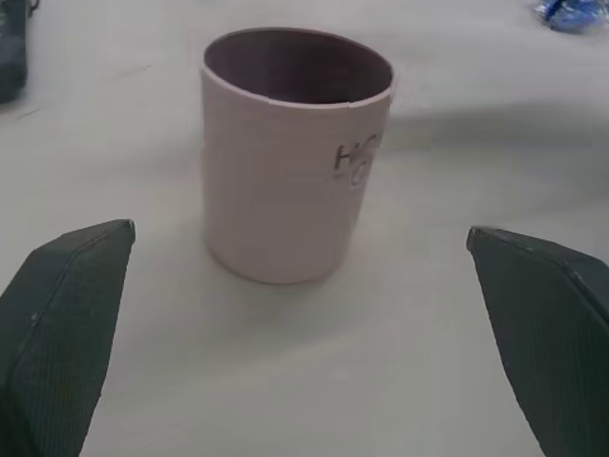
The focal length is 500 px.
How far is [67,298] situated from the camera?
68 mm

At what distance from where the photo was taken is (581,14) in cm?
59.4

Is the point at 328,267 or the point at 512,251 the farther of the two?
the point at 328,267

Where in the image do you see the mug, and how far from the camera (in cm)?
(298, 152), 18.2 cm

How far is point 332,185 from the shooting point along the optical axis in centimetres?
19.8

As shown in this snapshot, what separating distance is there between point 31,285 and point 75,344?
0.011 meters

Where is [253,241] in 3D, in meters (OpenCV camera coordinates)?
(-0.022, 0.005, 0.215)

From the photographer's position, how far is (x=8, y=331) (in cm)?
5.9

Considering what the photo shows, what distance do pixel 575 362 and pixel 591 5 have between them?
0.670 m

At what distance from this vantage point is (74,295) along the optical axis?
70 mm

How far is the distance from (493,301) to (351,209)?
0.123 meters

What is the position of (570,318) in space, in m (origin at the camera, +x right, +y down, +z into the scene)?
(0.037, 0.013, 0.073)

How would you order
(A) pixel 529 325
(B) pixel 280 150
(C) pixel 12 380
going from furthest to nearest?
1. (B) pixel 280 150
2. (A) pixel 529 325
3. (C) pixel 12 380

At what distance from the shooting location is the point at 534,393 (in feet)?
0.268

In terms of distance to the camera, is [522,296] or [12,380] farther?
[522,296]

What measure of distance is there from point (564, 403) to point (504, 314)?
20 millimetres

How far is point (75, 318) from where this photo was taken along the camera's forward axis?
0.070 m

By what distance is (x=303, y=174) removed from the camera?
190mm
